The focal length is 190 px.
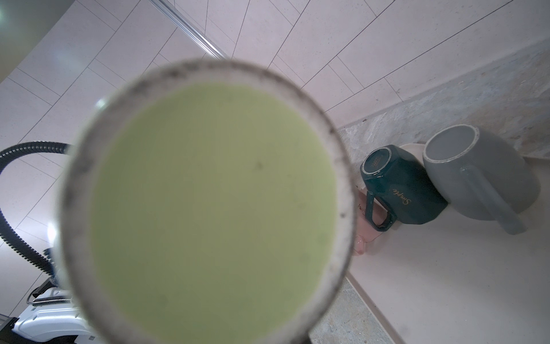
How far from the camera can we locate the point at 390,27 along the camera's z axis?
412 mm

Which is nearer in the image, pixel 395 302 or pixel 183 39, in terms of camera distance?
pixel 395 302

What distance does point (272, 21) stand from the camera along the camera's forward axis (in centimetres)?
54.3

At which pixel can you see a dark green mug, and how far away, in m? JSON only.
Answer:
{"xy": [404, 191], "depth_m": 0.270}

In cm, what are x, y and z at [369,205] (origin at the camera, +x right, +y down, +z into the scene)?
(17.0, 3.0, 31.2)

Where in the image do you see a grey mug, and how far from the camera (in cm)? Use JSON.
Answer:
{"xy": [482, 178], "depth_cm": 20.0}

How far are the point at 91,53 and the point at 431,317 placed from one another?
1035 mm

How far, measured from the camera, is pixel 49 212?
1.951 ft

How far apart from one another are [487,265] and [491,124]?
0.214 m

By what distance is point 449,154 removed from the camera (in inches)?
8.55

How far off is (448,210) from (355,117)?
1.512 ft

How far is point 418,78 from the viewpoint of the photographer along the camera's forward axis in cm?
46.3

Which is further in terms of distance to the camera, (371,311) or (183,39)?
(183,39)

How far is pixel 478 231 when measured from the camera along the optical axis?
0.796 feet

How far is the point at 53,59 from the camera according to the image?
60.2 cm

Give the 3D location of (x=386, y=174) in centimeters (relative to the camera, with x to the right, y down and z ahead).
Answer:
(17.0, -1.4, 26.9)

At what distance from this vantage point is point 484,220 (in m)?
0.242

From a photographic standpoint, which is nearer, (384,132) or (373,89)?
(384,132)

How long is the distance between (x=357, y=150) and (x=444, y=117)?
0.198 m
